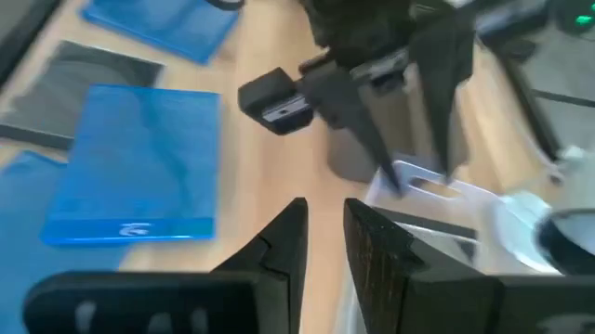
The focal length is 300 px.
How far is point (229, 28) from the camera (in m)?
0.44
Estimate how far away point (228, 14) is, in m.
0.45
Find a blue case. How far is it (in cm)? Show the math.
Position in the image: (139, 167)
Edge pixels: (68, 164), (217, 172)
Size in pixels = √((217 - 68)² + (172 - 164)²) = 149 px
Real size ≈ 13.6 cm
Distance from the camera = focal length × real size / size in pixels = 300 × 13.6 / 149 = 27.4 cm
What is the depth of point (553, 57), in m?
2.17
